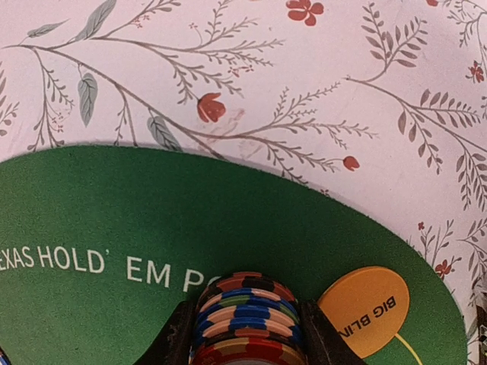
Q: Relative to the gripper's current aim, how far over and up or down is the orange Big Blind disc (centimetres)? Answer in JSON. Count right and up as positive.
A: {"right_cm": 5.0, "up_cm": 0.0}
